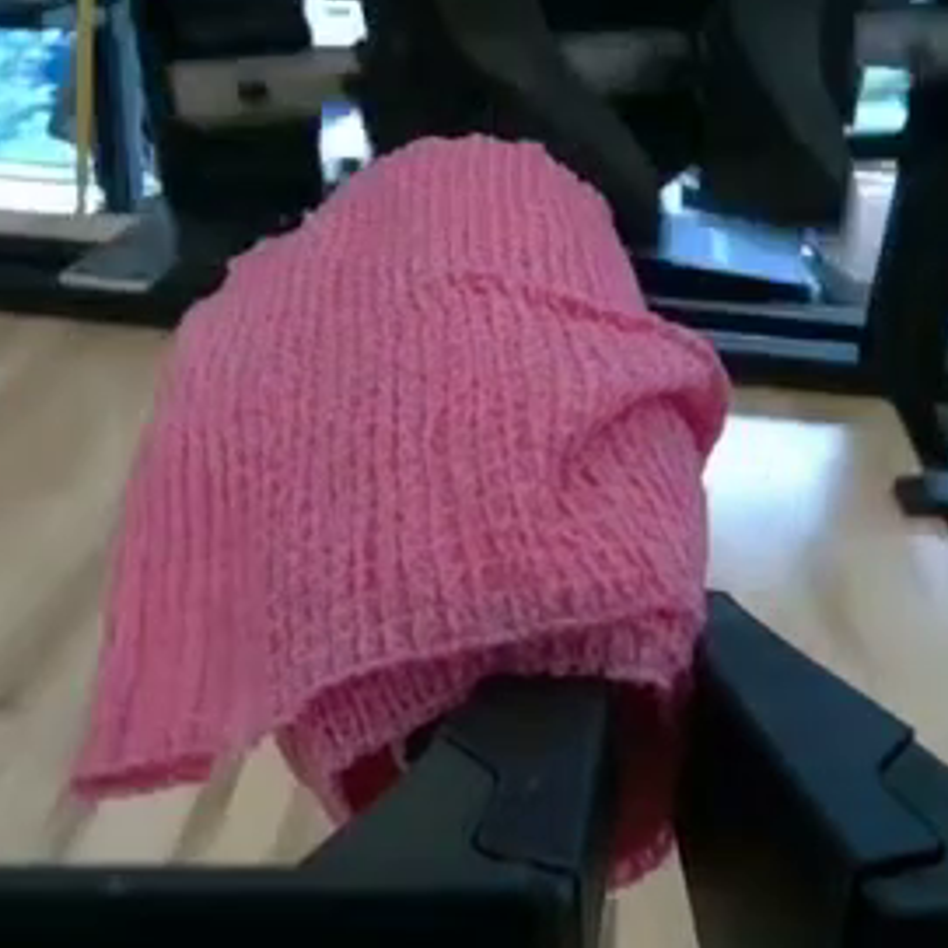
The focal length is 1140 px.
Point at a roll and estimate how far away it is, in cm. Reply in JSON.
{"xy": [418, 439], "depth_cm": 9.8}
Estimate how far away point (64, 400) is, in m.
0.538
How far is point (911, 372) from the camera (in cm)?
57.9
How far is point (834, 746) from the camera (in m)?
0.071
